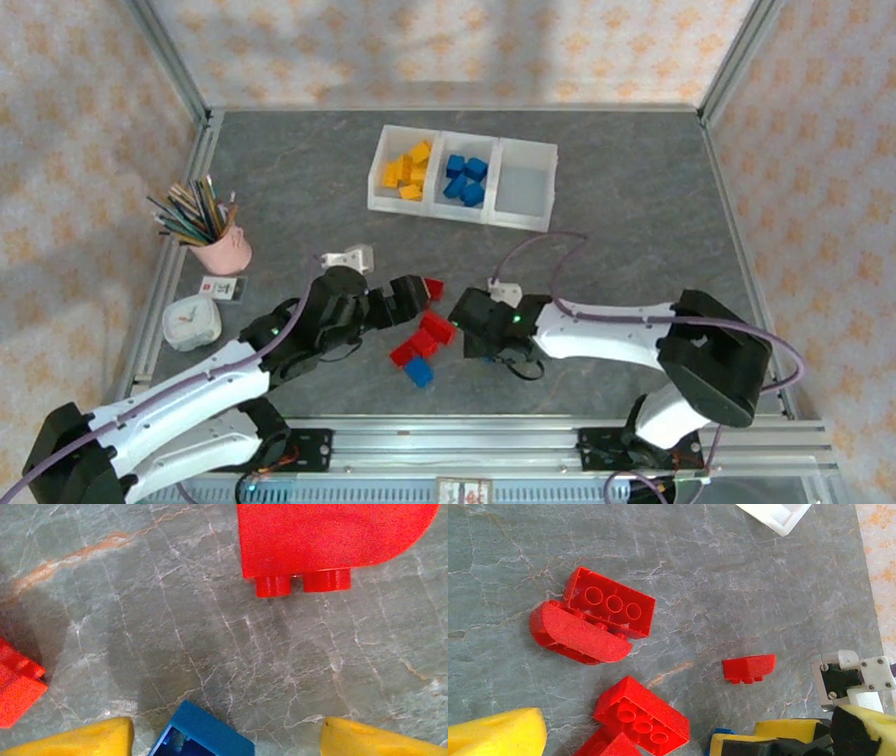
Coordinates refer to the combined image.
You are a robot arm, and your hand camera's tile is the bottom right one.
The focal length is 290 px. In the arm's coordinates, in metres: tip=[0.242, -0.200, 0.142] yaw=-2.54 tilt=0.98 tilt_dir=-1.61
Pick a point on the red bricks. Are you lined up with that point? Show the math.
Red bricks: at (642, 716)
Spot straight below the gripper: (553, 708)
Gap right in the picture ≈ 0.053 m
Gap up in the picture ≈ -0.006 m
Picture right, in the arm's axes = (cos(yaw), sin(yaw)) = (cos(-2.54), sin(-2.54)) = (-0.824, -0.566)
Picture up, in the arm's axes = (-sin(yaw), cos(yaw)) = (0.566, -0.824)
Move = gap right · picture right + gap up · picture up = 0.053 · (-0.824, -0.566) + (-0.006) · (0.566, -0.824) = (-0.047, -0.025) m
Goal = tip + move = (0.242, -0.200) + (-0.047, -0.025) = (0.195, -0.225) m
Distance to move = √((-0.047)² + (-0.025)²) = 0.053 m
Lined up (within 0.02 m)? 0.053 ≥ 0.02, so no
